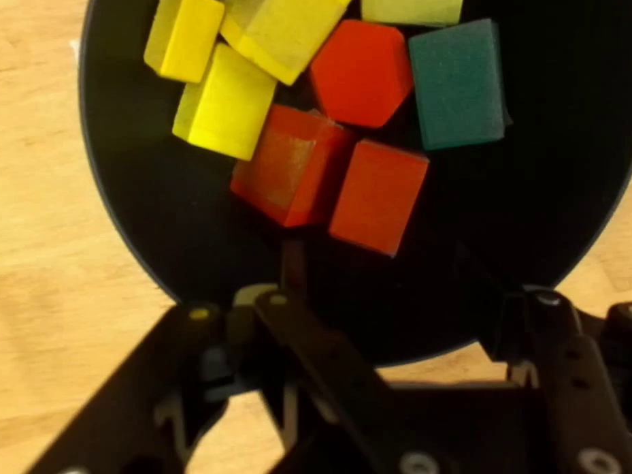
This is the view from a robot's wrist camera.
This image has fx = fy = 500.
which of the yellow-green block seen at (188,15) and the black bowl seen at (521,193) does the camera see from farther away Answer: the black bowl
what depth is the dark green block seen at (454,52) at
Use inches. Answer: about 6.8 in
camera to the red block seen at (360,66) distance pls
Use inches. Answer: about 7.0 in
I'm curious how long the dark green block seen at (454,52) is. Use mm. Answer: about 40 mm
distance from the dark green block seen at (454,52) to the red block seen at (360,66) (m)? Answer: about 0.032 m
